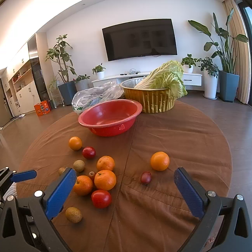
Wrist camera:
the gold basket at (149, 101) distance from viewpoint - 0.40 metres.
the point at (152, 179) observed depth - 0.19 metres.
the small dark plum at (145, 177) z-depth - 0.18 metres.
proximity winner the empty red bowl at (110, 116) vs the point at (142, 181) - The point at (142, 181).
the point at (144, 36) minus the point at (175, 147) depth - 1.48 metres.
